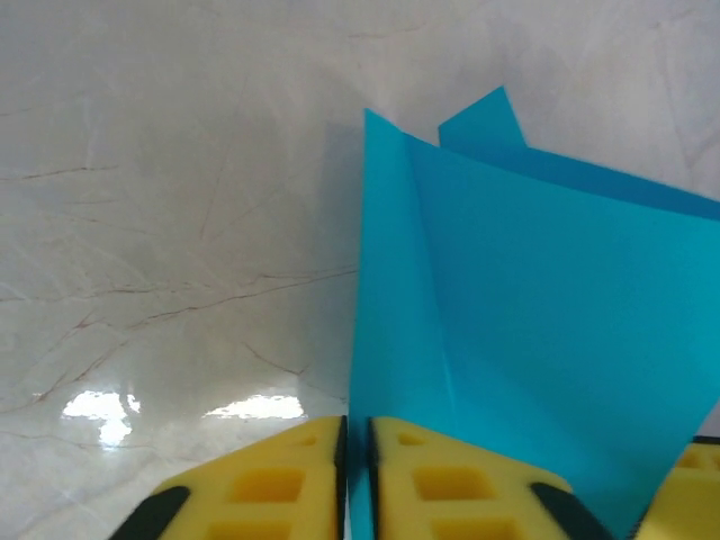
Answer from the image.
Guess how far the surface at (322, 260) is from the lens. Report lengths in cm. 10.6
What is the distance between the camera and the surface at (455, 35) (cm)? 10.2
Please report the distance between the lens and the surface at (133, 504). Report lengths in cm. 10.7
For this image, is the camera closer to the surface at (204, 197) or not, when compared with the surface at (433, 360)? yes
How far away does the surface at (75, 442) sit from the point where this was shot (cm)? 9.9
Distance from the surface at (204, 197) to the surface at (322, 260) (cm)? 3.0
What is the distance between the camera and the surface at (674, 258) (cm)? 10.1
